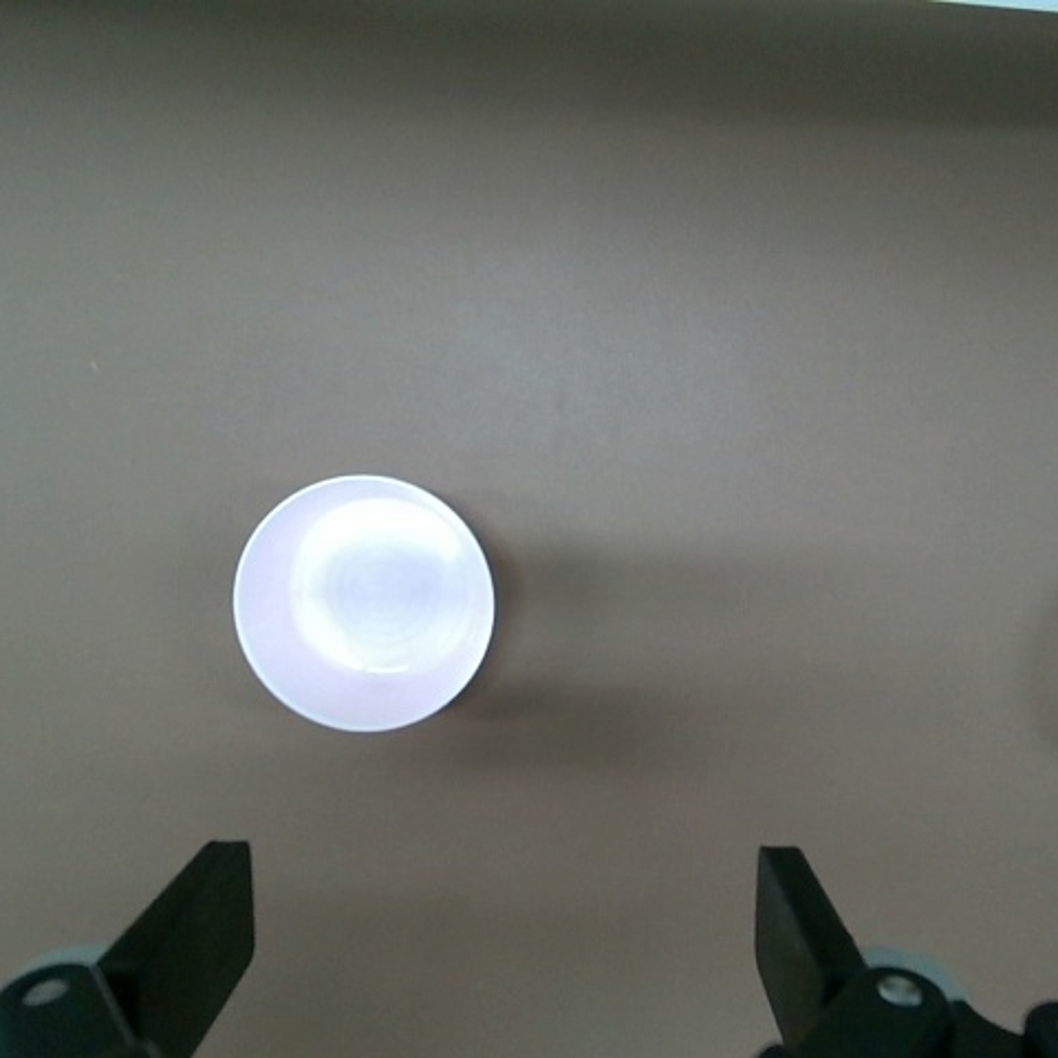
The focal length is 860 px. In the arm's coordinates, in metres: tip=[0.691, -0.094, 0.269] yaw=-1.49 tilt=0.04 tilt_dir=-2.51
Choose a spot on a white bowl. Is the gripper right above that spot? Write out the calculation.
White bowl: at (362, 594)
Going straight down, the gripper lands at: (533, 596)
Offset right in the picture: about -0.088 m
Offset up in the picture: about 0.003 m
Picture right, in the arm's axes = (cos(yaw), sin(yaw)) = (cos(-1.49), sin(-1.49)) = (0.081, -0.997)
Picture up, in the arm's axes = (-sin(yaw), cos(yaw)) = (0.997, 0.081)
Move = offset right * picture right + offset up * picture up = -0.088 * (0.081, -0.997) + 0.003 * (0.997, 0.081) = (-0.004, 0.088) m
Target = tip + move = (0.691, -0.094) + (-0.004, 0.088) = (0.687, -0.006) m
Length of the move = sqrt((-0.004)^2 + 0.088^2) = 0.088 m
Lined up (within 0.02 m)? 0.088 >= 0.02, so no
